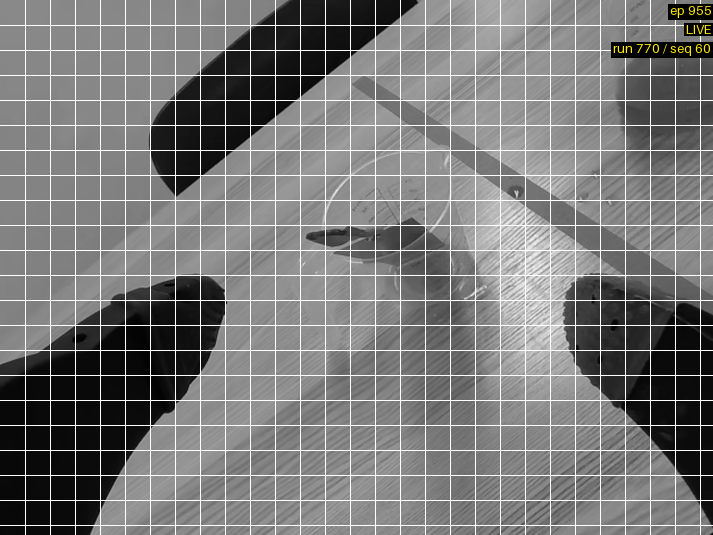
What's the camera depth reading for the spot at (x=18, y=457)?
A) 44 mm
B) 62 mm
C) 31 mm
B
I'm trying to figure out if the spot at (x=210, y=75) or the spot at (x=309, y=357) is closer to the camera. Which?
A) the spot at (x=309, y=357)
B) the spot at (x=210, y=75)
A
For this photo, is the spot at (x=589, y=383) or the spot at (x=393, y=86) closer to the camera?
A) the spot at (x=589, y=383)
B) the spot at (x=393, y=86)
A
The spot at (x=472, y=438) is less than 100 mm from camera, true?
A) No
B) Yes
A
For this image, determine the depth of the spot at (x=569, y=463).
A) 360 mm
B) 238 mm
B
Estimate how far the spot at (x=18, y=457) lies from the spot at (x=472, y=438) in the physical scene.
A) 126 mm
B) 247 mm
B
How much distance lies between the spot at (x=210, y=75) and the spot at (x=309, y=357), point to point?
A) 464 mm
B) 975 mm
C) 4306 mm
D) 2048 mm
A
